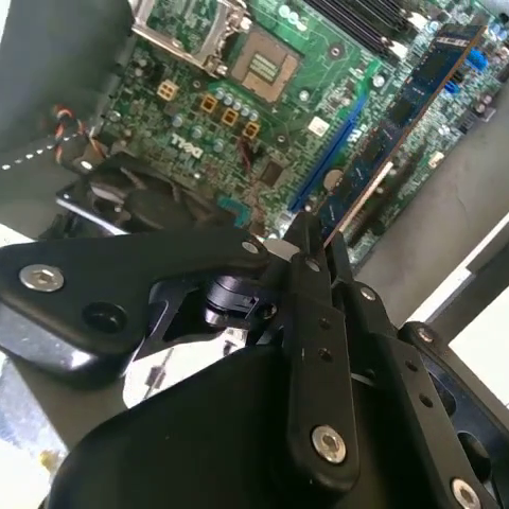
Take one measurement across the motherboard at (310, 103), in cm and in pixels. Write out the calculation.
Real size: about 25.8 cm
Edges: (131, 55), (455, 142)
Size in pixels = sqrt((455 - 131)^2 + (142 - 55)^2) = 335 px
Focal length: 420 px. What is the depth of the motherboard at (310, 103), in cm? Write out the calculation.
Distance = focal length * real size / size in pixels = 420 * 25.8 / 335 = 32.3 cm
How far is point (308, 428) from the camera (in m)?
0.063
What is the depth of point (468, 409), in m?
0.097
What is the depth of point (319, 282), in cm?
11.5
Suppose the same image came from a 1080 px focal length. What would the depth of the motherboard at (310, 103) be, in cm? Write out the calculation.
Distance = focal length * real size / size in pixels = 1080 * 25.8 / 335 = 83.2 cm
